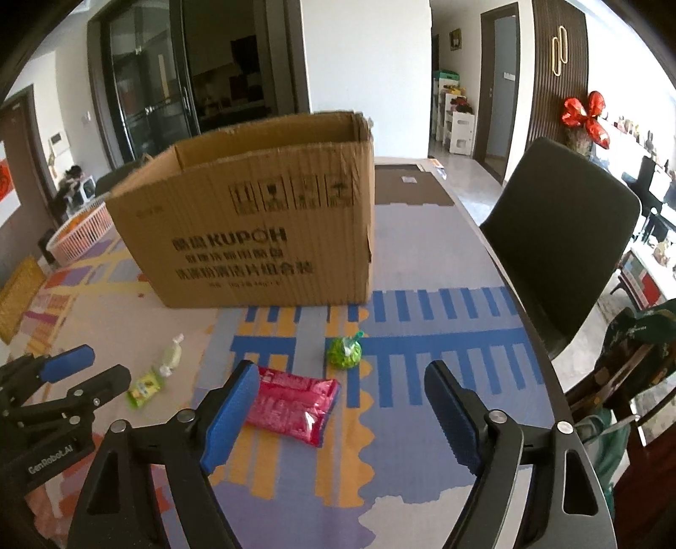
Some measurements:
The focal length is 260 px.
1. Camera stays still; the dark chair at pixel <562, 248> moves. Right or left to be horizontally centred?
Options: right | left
left
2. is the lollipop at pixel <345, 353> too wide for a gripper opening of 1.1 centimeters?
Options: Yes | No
Yes
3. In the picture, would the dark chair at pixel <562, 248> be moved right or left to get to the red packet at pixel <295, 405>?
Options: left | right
left
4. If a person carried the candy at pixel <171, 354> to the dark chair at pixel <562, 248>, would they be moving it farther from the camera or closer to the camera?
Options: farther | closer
farther
